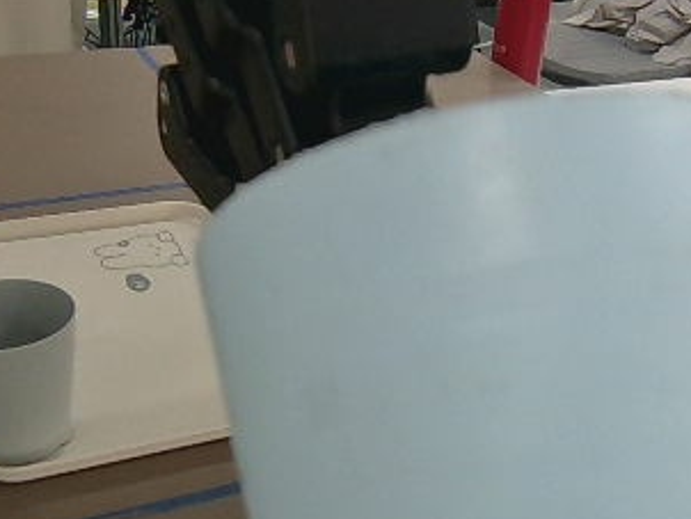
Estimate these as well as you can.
- distance camera the cup at column 559, row 499
A: 17.3 centimeters
B: 11.7 centimeters
- B
- Report the depth value at the spot at column 355, row 506.
A: 6.5 centimeters
B: 12.5 centimeters
- B
- Give an estimate of the distance between the cup at column 559, row 499 and the spot at column 378, row 488.
A: 1.1 centimeters
B: 2.1 centimeters
- B
